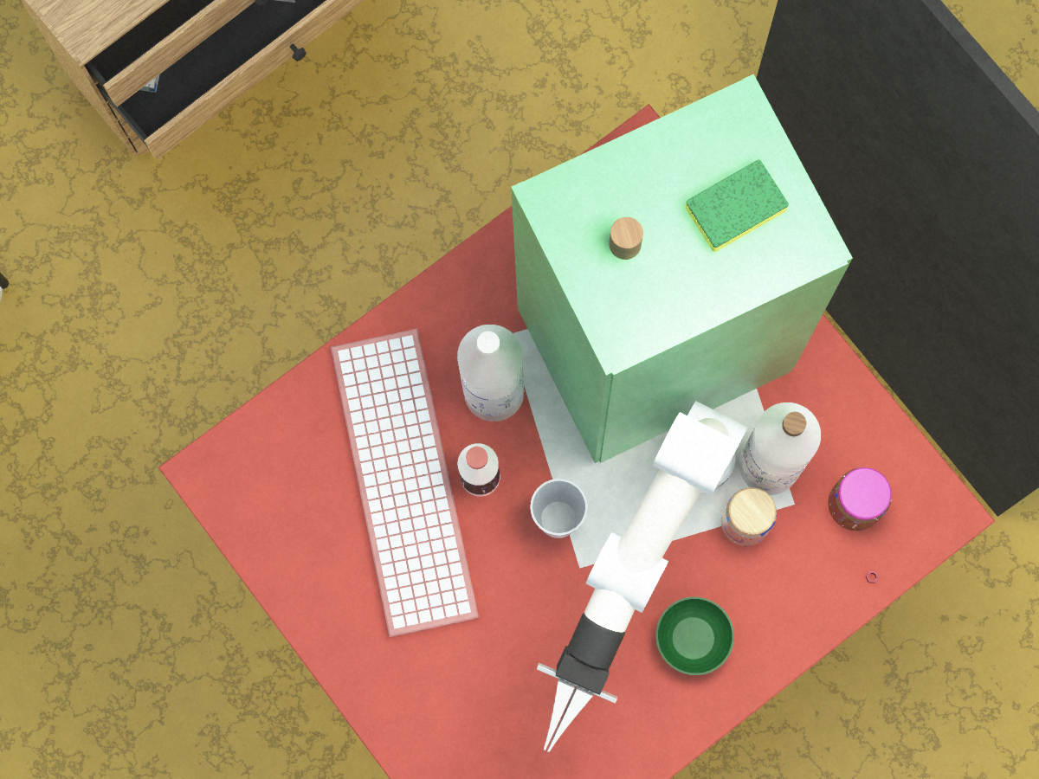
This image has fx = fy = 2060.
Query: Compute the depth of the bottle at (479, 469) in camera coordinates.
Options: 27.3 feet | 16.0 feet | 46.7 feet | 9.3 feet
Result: 9.3 feet
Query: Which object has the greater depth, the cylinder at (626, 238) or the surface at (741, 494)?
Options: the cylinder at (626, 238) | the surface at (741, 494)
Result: the surface at (741, 494)
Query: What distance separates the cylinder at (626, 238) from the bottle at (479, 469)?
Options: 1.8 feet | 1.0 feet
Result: 1.8 feet
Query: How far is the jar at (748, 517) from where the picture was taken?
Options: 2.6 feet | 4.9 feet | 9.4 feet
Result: 9.4 feet
